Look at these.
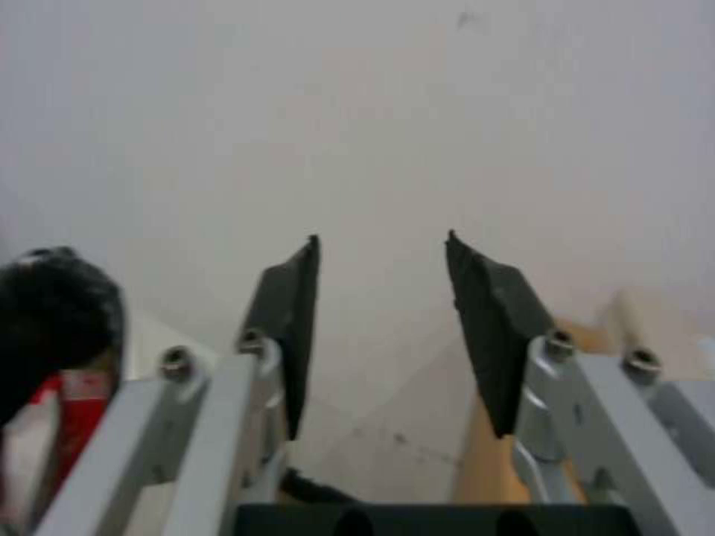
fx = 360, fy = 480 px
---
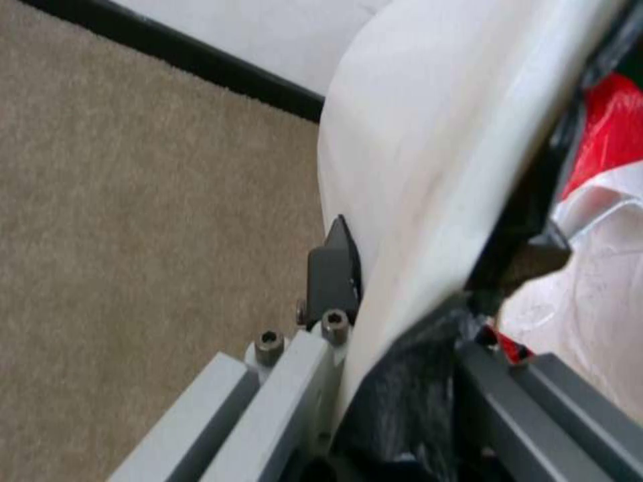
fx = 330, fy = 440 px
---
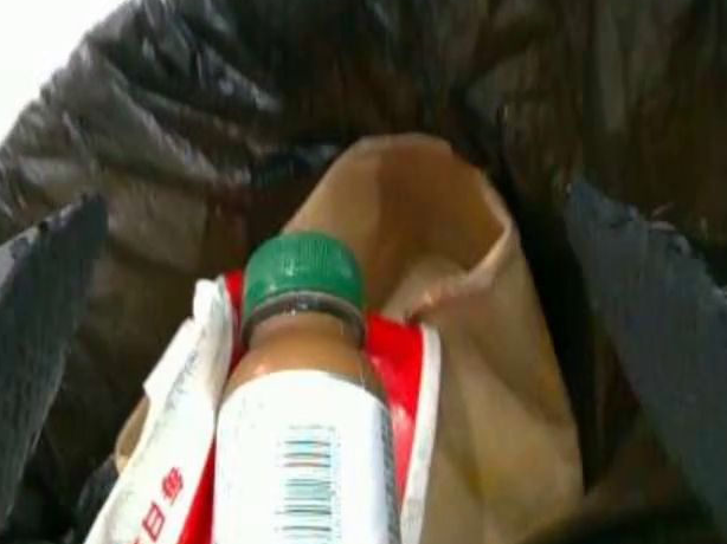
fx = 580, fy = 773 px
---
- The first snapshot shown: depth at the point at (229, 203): 597 mm.
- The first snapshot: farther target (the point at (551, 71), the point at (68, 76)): The point at (68, 76).
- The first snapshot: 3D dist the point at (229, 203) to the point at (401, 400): 376 mm.
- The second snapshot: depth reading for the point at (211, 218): 488 mm.
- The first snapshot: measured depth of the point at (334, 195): 532 mm.
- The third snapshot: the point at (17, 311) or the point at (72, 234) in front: The point at (17, 311).
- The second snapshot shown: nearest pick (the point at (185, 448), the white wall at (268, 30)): The point at (185, 448).
